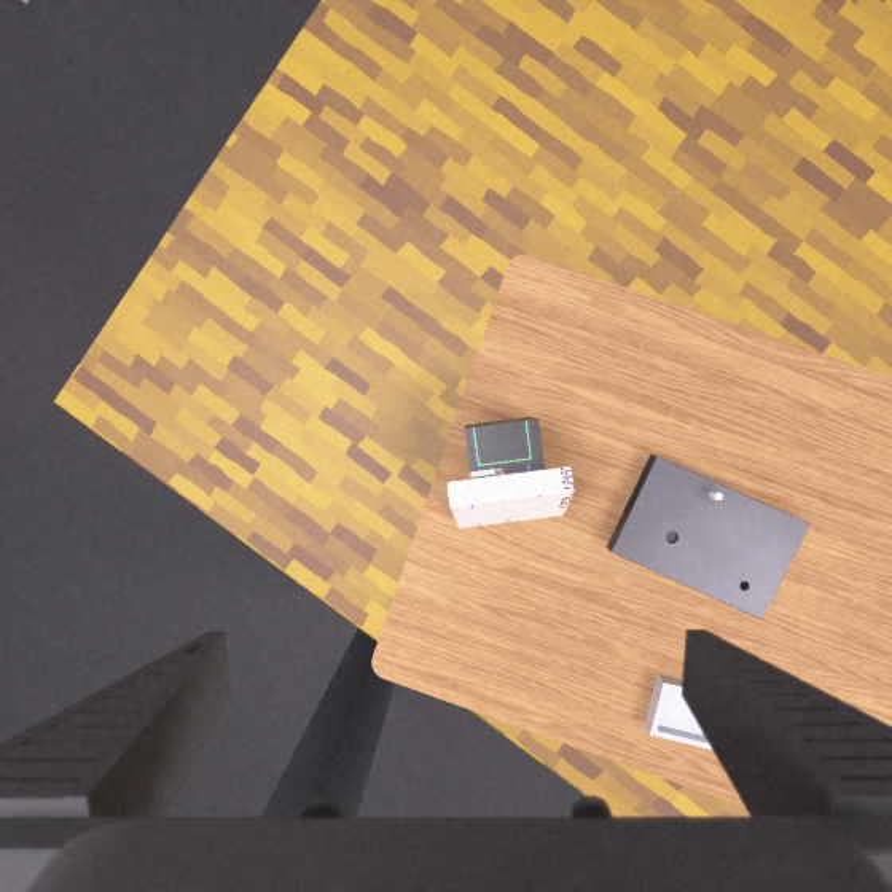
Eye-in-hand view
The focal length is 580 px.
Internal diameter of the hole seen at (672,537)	10 millimetres
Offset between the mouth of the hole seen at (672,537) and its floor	6 millimetres
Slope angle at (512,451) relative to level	0°
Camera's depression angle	85°
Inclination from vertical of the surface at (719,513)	90°
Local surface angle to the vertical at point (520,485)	67°
